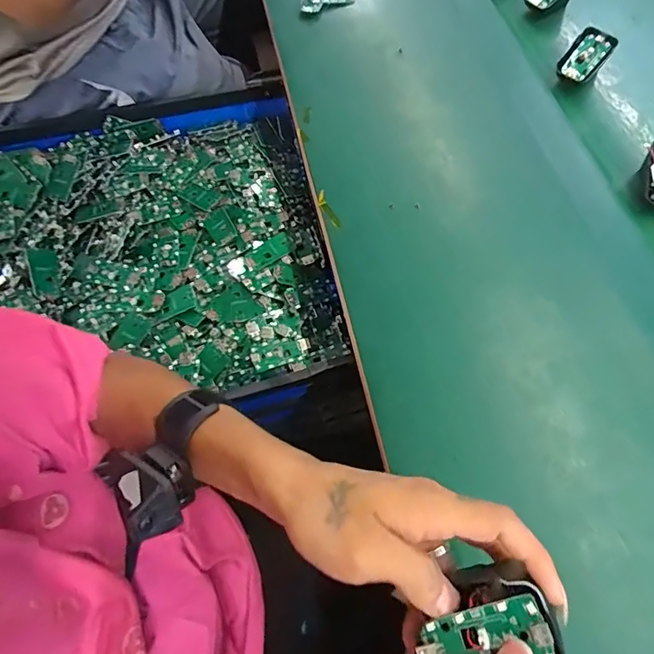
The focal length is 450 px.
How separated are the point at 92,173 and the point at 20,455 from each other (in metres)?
0.473

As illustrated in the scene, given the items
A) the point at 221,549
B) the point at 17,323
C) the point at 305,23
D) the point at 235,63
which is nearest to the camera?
the point at 17,323

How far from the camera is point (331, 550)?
23.1 centimetres

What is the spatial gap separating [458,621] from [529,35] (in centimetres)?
67.7

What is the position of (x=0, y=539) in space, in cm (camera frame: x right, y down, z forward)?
(-18.1, 11.7, 29.4)

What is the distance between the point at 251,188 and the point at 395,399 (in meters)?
0.357

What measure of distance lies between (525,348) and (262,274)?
0.309 m

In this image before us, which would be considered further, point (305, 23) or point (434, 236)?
point (305, 23)

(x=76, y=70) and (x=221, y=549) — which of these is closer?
(x=221, y=549)

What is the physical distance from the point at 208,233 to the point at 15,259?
0.227 m

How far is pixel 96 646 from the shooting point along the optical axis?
36.9 centimetres

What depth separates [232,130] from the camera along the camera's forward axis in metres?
0.647

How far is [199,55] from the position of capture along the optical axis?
68.4 centimetres

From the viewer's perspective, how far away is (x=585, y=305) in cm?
38.8

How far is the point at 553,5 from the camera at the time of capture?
1.707ft

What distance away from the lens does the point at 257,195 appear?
58.8cm

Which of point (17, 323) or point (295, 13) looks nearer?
point (17, 323)

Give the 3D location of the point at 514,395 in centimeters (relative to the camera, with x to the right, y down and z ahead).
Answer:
(16.1, 5.7, 36.8)

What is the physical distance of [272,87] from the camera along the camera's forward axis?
2.051 ft

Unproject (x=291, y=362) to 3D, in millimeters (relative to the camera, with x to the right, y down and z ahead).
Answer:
(-34, 36, 506)

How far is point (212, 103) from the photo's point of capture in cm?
63.6

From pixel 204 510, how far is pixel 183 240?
0.317 meters

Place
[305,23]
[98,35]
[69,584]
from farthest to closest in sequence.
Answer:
[98,35]
[305,23]
[69,584]
